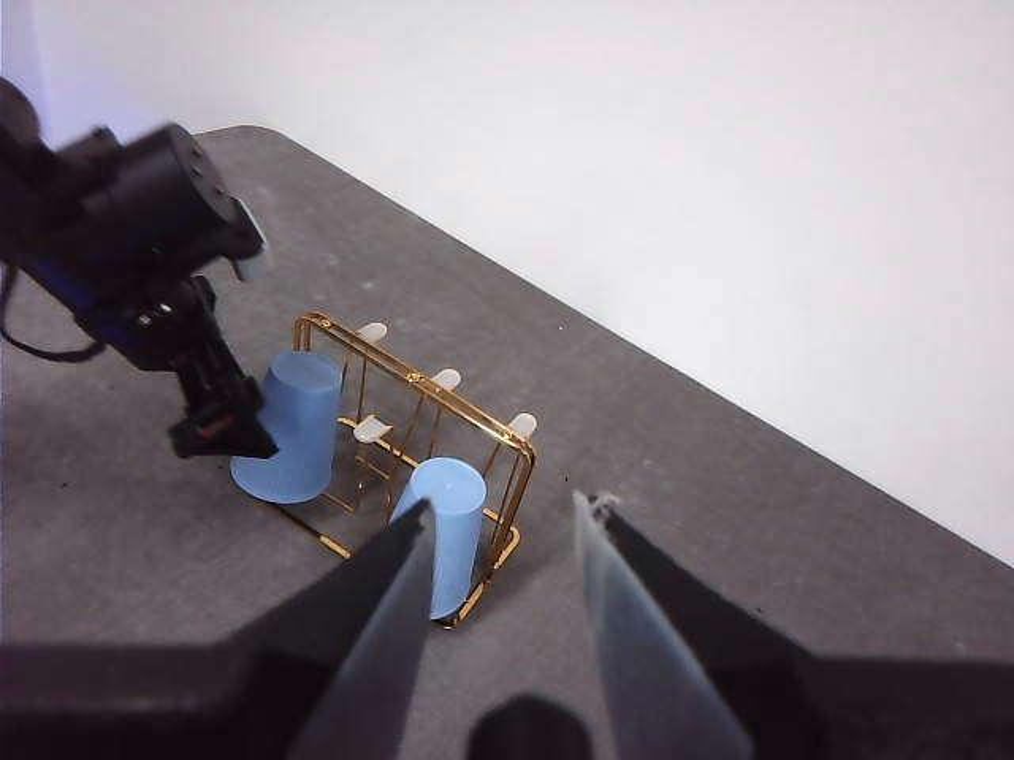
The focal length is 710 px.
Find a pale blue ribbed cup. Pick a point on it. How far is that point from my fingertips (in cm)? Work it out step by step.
Where the fingertips would meet: at (518, 515), depth ≈ 13.4 cm
Pale blue ribbed cup: at (301, 388), depth ≈ 51.6 cm
Ahead = object depth − fingertip depth = 51.6 − 13.4 = 38.2 cm
Right of the fingertips ≈ -15.7 cm
Down from the fingertips ≈ -1.8 cm
Distance = √(ahead² + right² + down²) = √(38.2² + (-15.7)² + (-1.8)²) = 41.3 cm
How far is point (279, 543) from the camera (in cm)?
60.5
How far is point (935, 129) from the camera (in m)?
0.68
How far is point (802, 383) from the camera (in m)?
0.87
